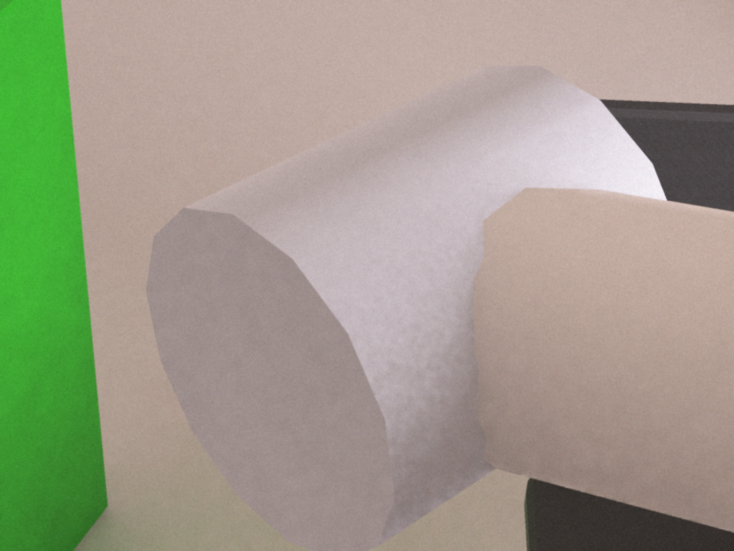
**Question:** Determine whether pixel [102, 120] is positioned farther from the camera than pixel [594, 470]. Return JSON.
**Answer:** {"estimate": true}

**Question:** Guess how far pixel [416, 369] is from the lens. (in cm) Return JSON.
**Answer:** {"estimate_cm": 41.7}

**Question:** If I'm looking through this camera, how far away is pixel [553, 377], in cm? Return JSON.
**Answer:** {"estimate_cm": 41.7}

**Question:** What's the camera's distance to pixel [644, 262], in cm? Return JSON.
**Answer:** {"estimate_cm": 41.4}

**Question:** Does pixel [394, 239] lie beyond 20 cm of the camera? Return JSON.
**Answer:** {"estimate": true}

